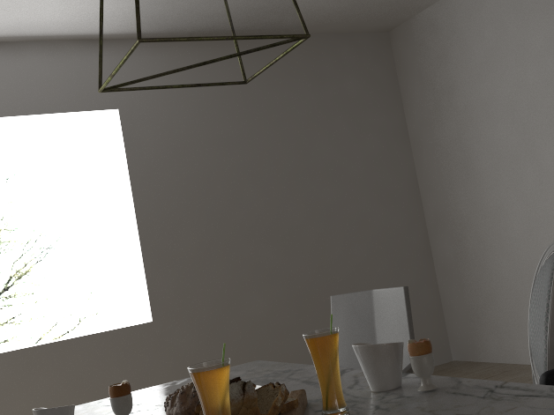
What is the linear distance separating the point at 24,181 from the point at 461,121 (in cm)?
272

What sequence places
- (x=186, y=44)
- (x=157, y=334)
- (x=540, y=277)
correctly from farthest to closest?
(x=186, y=44), (x=157, y=334), (x=540, y=277)

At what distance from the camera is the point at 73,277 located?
4.86m

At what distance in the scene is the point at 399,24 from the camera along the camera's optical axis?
5392mm

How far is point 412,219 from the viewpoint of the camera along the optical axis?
5413 mm

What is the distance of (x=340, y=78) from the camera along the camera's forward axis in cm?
534

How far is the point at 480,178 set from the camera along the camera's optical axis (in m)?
4.86

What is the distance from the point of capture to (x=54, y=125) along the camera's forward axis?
4.94 m

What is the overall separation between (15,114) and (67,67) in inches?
15.9

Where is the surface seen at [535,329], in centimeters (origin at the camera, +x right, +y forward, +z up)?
(65, 195, -31)

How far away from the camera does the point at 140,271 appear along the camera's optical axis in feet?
15.4

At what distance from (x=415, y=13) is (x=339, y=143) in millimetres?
1023

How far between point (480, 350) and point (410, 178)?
4.16 feet

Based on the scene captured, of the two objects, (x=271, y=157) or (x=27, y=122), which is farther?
(x=271, y=157)

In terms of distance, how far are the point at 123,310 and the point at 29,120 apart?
50.4 inches

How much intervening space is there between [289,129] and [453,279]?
1505 millimetres

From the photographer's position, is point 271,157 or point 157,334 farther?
point 271,157

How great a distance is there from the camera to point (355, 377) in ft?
6.21

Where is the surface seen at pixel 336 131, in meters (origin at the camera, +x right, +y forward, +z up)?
(0.40, 5.26, 0.51)

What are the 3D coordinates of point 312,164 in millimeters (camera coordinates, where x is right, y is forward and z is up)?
(237, 5159, 286)

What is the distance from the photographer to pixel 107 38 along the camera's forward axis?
15.4 feet

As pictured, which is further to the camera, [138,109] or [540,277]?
[138,109]

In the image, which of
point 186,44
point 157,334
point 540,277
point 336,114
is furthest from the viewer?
point 336,114
